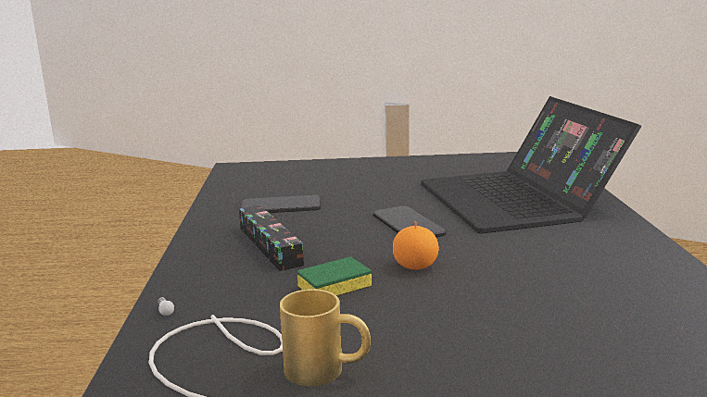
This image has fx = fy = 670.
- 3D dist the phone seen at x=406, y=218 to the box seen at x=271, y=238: 28.1 centimeters
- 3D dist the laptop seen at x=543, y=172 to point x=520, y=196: 9.1 centimeters
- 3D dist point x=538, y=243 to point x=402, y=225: 23.7 centimeters
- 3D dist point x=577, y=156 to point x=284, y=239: 60.6 centimeters
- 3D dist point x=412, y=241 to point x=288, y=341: 32.3 centimeters
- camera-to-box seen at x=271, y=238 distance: 108.1 centimeters
